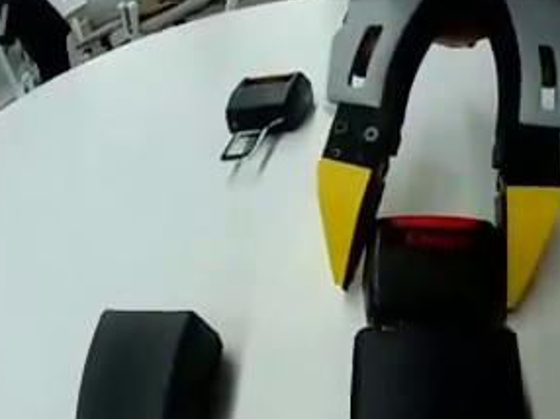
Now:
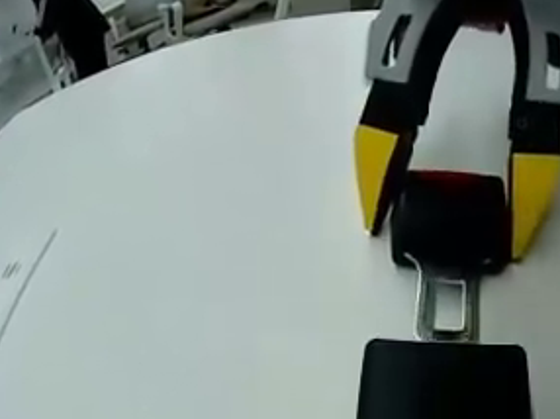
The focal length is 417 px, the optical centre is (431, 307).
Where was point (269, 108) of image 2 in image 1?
[145, 110]
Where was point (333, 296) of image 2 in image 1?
[133, 265]
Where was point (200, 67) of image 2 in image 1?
[113, 75]
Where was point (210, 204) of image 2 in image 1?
[80, 201]
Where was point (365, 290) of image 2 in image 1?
[154, 258]
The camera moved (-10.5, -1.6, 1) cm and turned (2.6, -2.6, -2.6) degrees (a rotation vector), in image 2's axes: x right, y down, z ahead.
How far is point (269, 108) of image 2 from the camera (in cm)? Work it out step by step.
Same point in image 1: (145, 110)
Lens distortion: too large to triangulate
Depth ≈ 28.5 cm
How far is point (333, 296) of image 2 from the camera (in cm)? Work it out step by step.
Same point in image 1: (133, 265)
Lens distortion: too large to triangulate
Depth ≈ 17.5 cm
